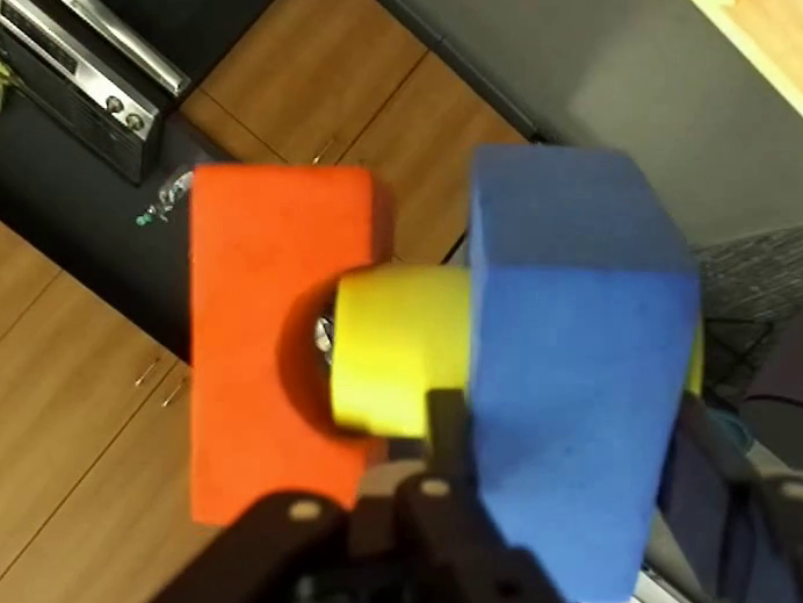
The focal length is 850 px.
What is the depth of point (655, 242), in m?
0.152
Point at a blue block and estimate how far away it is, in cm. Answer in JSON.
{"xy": [584, 368], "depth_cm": 14.8}
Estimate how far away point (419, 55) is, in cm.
287.7
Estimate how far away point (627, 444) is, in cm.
15.4
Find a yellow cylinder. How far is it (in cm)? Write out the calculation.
Location: (400, 347)
Edge pixels: (400, 264), (400, 436)
Size in the image = 436 - 264 = 172 px
Actual size ≈ 3.5 cm
Distance from the camera = focal length * actual size / size in the image = 850 * 3.5 / 172 = 17.3 cm
